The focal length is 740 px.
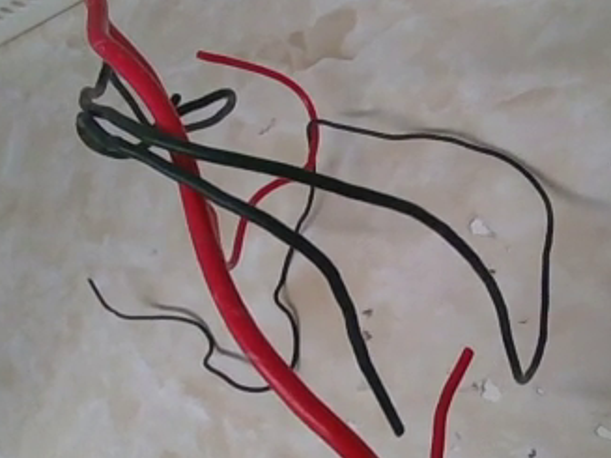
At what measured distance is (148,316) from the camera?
349 millimetres

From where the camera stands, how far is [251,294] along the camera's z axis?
0.306 m

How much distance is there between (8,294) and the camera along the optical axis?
45.0cm

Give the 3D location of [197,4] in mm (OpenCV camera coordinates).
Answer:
(-56, -118, 406)

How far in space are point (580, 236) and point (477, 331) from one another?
0.143ft

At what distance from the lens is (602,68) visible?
0.226 m

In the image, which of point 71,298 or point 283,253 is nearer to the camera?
point 283,253

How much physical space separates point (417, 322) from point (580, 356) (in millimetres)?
60

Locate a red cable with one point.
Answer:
[228,305]

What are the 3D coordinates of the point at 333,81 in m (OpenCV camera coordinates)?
(0.012, -0.061, 0.312)

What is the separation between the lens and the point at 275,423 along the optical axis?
0.900ft

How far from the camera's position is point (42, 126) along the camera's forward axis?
1.599ft

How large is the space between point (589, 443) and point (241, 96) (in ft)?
0.748

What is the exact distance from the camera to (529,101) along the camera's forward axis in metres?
0.241

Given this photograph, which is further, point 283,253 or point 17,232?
point 17,232

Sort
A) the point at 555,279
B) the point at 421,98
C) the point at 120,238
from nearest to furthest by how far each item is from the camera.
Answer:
the point at 555,279, the point at 421,98, the point at 120,238

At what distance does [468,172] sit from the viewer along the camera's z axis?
0.250 m

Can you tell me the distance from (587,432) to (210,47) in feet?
0.889
